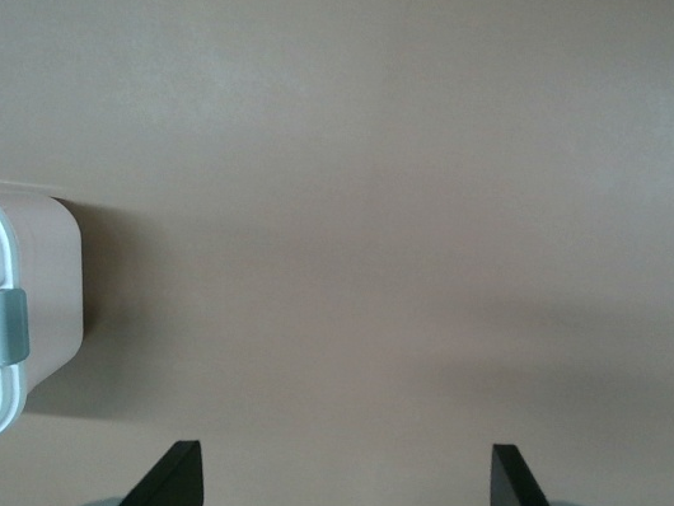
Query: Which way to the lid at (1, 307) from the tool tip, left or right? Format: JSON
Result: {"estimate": "left"}
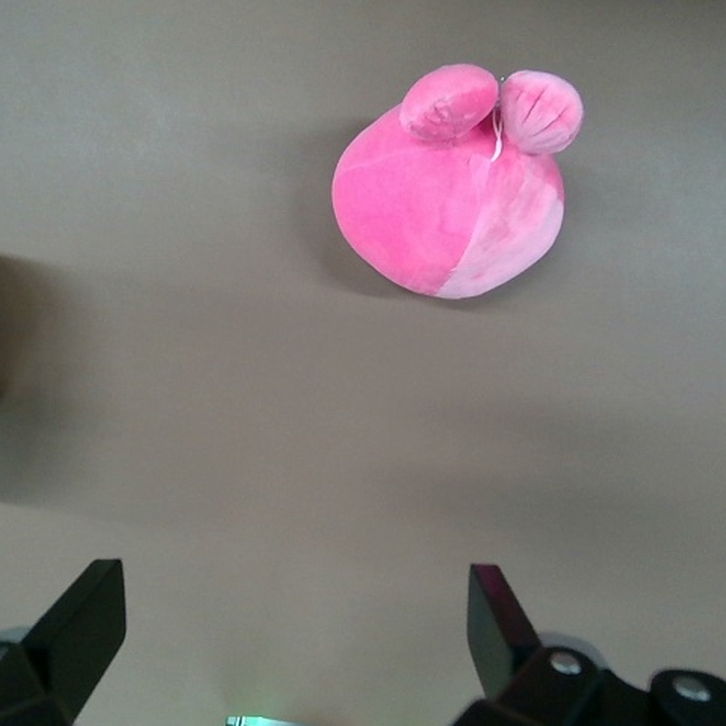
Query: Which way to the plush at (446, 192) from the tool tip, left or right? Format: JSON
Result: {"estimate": "right"}
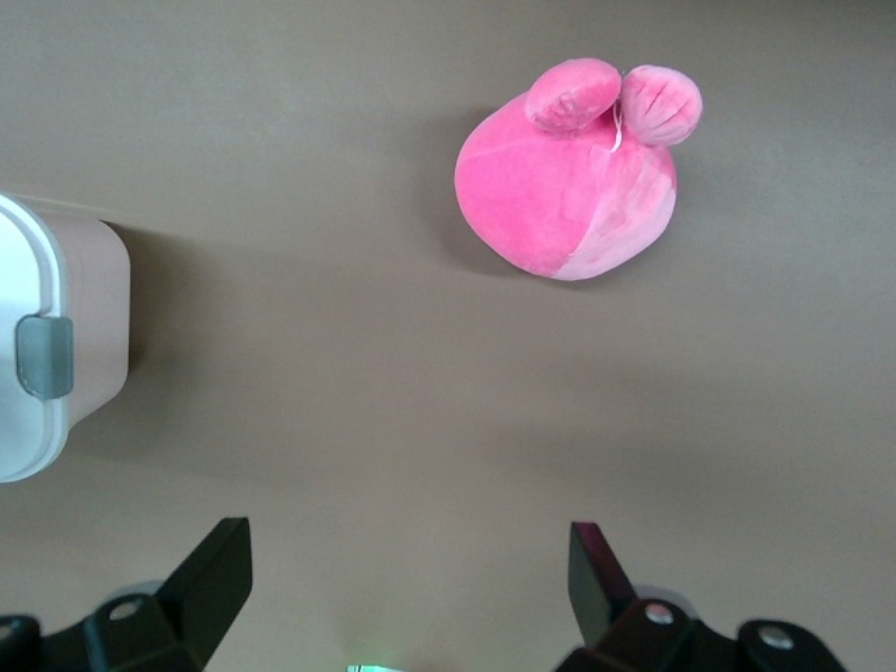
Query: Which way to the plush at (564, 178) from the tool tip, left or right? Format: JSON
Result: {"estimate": "right"}
